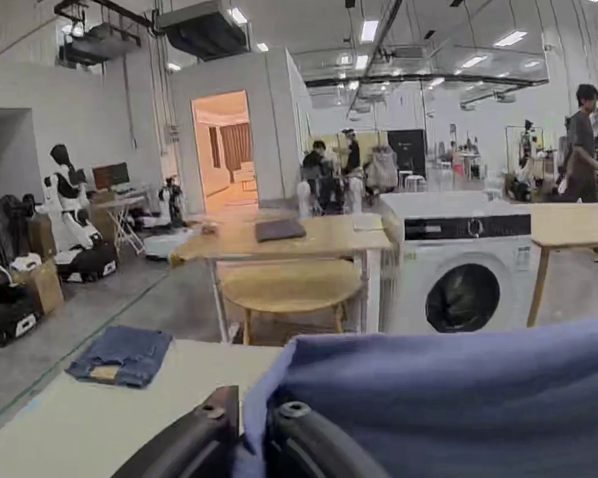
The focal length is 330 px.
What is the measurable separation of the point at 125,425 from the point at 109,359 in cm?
24.9

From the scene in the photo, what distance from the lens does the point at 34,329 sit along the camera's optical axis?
6.540ft

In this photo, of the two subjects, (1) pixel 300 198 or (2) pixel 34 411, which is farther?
(1) pixel 300 198

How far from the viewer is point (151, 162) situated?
5425 mm

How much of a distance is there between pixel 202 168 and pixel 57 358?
200.82 inches

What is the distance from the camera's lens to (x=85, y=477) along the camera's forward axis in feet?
1.38

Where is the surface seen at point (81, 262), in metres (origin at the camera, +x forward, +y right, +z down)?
(2.881, -2.241, 0.241)

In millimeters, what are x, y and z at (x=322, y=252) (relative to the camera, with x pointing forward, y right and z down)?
(1315, 97, 54)

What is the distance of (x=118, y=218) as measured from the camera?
395.4 cm

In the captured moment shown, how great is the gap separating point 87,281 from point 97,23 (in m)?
4.27

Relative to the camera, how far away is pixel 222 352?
2.944 ft

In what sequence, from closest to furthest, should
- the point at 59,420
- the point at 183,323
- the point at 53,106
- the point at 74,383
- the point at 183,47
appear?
1. the point at 59,420
2. the point at 74,383
3. the point at 183,323
4. the point at 53,106
5. the point at 183,47

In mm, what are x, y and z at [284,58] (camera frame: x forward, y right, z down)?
(5586, -173, -3396)

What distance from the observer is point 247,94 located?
225.60 inches

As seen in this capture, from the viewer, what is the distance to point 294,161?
19.842 feet

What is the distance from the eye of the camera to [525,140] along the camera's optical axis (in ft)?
17.28

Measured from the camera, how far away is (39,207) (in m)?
2.74

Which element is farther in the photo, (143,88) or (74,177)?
(143,88)

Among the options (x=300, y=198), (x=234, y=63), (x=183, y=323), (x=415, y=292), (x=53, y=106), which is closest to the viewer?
(x=415, y=292)

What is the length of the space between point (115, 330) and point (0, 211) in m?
4.17

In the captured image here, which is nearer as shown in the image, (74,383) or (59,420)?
(59,420)

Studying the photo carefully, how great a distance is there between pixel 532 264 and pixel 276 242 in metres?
1.15

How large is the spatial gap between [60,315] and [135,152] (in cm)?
396.5
